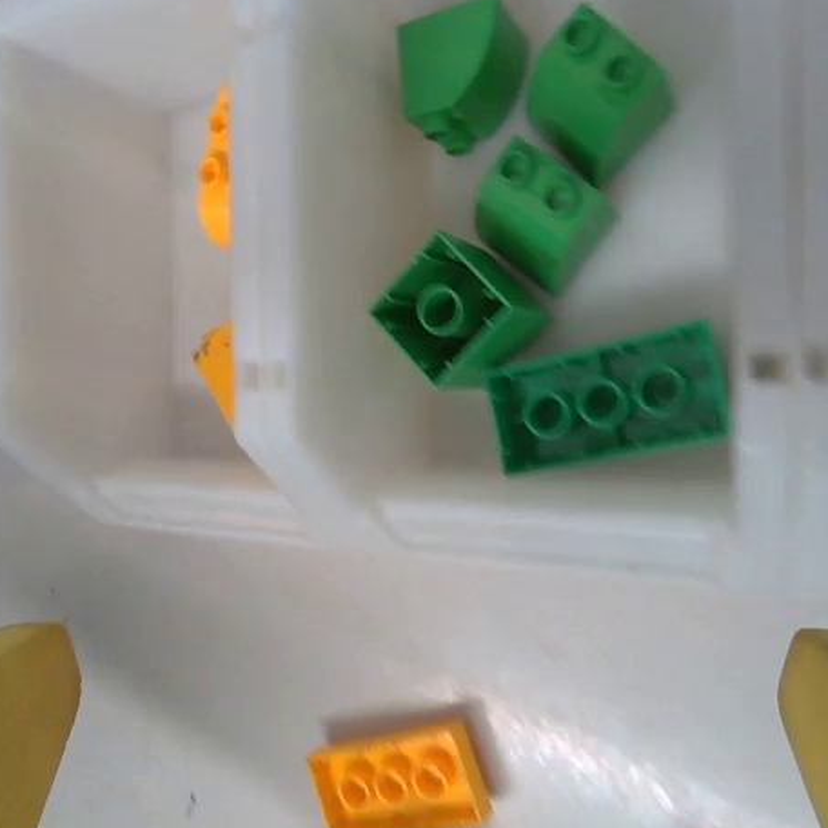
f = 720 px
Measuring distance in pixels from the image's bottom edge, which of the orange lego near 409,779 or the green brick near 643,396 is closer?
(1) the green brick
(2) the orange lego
(2) the orange lego
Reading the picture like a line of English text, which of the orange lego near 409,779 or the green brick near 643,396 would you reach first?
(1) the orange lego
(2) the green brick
(1) the orange lego
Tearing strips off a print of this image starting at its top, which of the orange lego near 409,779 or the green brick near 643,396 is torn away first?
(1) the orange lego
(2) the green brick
(2) the green brick
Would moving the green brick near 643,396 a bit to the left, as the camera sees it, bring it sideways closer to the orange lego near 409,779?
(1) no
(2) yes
(2) yes
